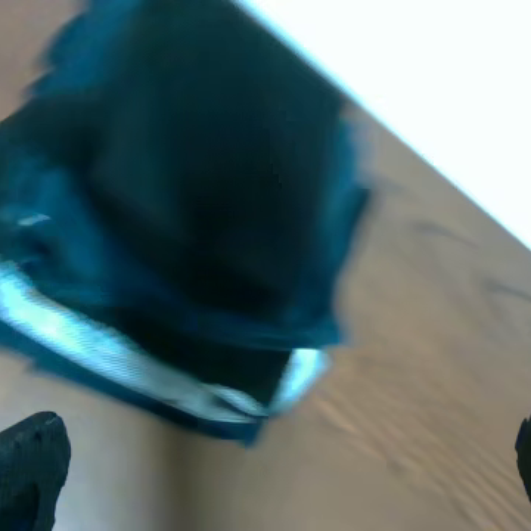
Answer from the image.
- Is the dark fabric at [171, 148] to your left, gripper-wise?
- yes
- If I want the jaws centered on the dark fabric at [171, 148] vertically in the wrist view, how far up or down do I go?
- The dark fabric at [171, 148] is 0.007 m up.
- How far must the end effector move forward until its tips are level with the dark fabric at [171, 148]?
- Around 0.228 m to go.
